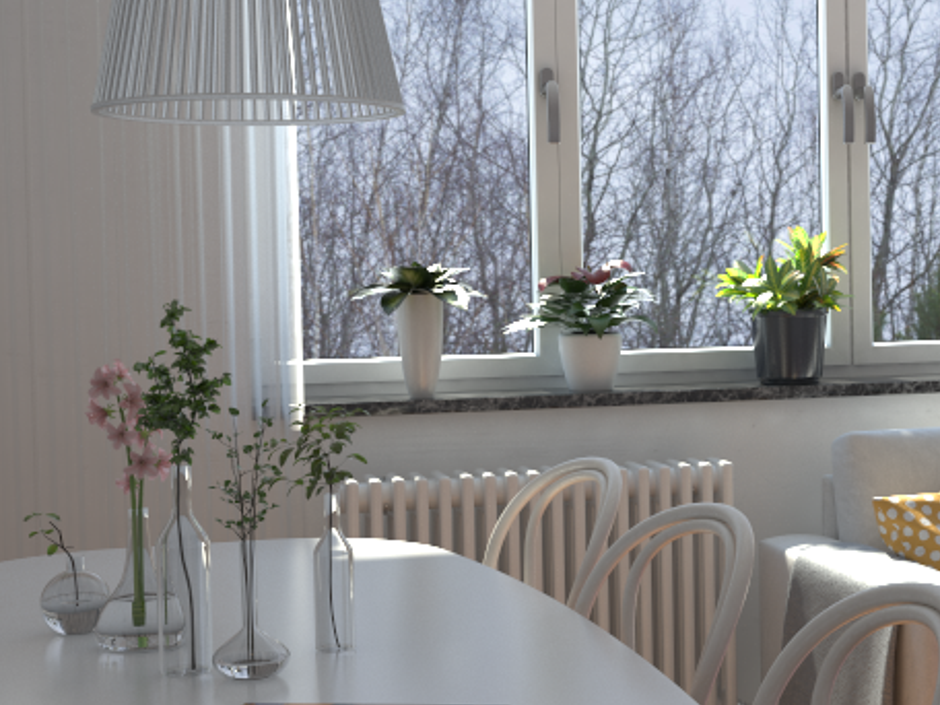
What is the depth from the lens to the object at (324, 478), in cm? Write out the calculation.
Opposite edges: (296, 425), (351, 638)
True span across the view ~ 26.3 cm
Apparent span = sqrt((351 - 296)**2 + (638 - 425)**2) = 220 px
Focal length ~ 1830 px
Depth = focal length * true span / apparent span = 1830 * 26.3 / 220 = 218.8 cm
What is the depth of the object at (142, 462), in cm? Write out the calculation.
Opposite edges: (119, 361), (134, 649)
True span across the view ~ 34.8 cm
Apparent span = sqrt((134 - 119)**2 + (649 - 361)**2) = 288 px
Depth = focal length * true span / apparent span = 1830 * 34.8 / 288 = 221.1 cm
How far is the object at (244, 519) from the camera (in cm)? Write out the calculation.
Opposite edges: (263, 406), (265, 676)
True span across the view ~ 29.8 cm
Apparent span = sqrt((265 - 263)**2 + (676 - 406)**2) = 270 px
Depth = focal length * true span / apparent span = 1830 * 29.8 / 270 = 202.0 cm
